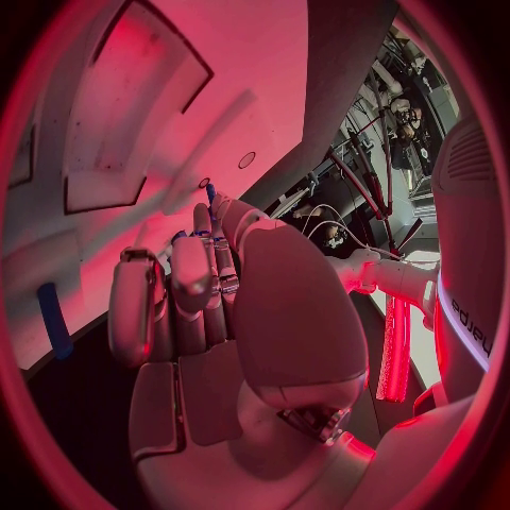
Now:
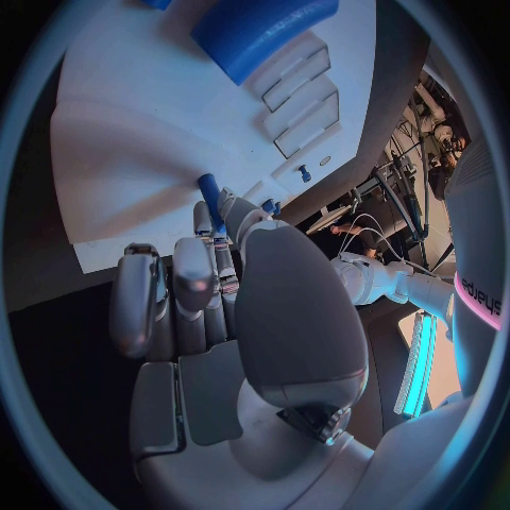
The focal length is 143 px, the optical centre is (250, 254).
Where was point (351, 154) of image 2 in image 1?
[297, 140]
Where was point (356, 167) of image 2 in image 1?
[307, 151]
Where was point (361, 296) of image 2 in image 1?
hidden
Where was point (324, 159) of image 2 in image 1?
[246, 156]
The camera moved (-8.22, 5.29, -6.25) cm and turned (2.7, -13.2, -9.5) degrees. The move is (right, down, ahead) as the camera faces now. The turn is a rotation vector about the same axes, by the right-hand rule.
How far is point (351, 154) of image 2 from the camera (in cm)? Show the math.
Same point in image 1: (297, 140)
Lens distortion: too large to triangulate
Depth ≈ 23.0 cm
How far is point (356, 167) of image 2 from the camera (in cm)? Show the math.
Same point in image 1: (307, 151)
Lens distortion: too large to triangulate
Depth ≈ 31.6 cm
